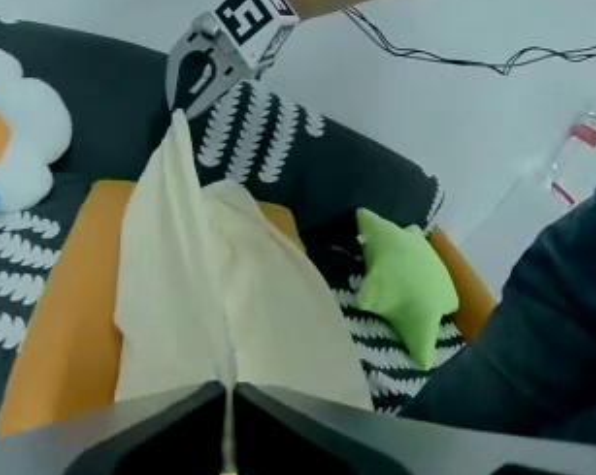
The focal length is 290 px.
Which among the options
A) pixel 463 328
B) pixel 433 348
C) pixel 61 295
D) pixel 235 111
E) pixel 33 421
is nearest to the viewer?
pixel 33 421

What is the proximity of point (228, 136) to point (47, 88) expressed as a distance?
0.359m

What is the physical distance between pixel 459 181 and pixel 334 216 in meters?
0.516

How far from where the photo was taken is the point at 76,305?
25.5 cm

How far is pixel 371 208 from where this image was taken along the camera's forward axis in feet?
2.510

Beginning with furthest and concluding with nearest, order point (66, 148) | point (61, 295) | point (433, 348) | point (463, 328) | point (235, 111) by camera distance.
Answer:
point (463, 328) → point (433, 348) → point (235, 111) → point (66, 148) → point (61, 295)

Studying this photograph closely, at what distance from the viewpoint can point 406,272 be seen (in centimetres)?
63.3

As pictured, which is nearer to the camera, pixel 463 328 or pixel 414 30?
pixel 414 30

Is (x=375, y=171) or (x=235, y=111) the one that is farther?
(x=375, y=171)

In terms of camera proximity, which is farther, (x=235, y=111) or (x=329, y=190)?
(x=329, y=190)

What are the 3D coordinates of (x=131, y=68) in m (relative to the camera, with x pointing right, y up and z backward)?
(-0.296, 0.322, -0.444)

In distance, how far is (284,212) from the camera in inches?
24.25

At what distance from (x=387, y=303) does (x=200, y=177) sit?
0.467m

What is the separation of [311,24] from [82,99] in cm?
47.9

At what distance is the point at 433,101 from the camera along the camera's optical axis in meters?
0.737

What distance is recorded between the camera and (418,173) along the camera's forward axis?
80.2 centimetres

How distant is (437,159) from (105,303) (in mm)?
920

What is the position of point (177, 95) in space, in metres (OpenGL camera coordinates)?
(-0.154, 0.193, -0.348)

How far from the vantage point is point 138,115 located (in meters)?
0.481

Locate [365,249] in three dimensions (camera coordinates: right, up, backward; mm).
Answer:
(158, -27, -698)

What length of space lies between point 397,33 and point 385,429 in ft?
2.477

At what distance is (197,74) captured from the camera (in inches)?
13.83

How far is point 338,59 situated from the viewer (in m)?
0.601
